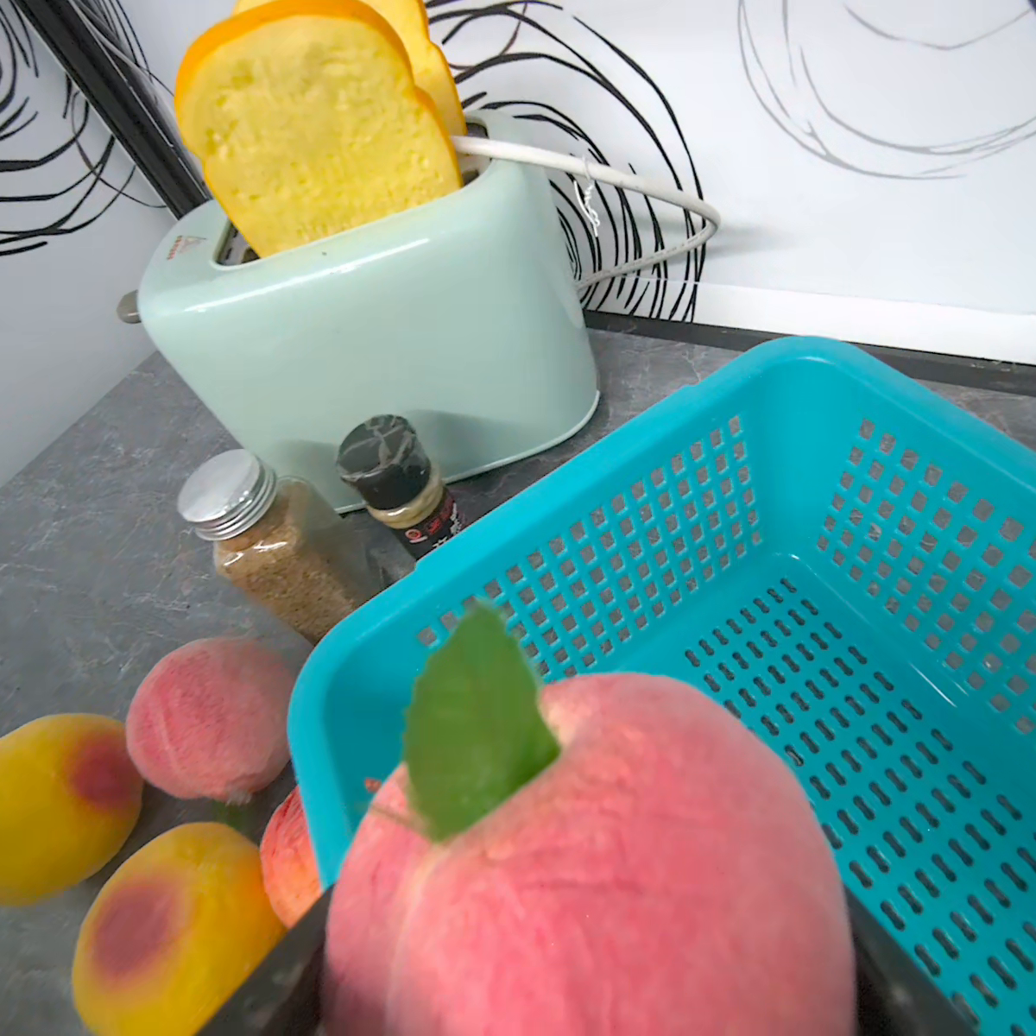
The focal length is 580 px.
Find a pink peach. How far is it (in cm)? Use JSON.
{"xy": [634, 904], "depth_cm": 6.1}
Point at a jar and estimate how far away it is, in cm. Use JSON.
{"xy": [288, 552], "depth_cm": 28.7}
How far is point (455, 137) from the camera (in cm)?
27.9
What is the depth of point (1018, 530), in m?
0.21
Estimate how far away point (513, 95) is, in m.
0.43
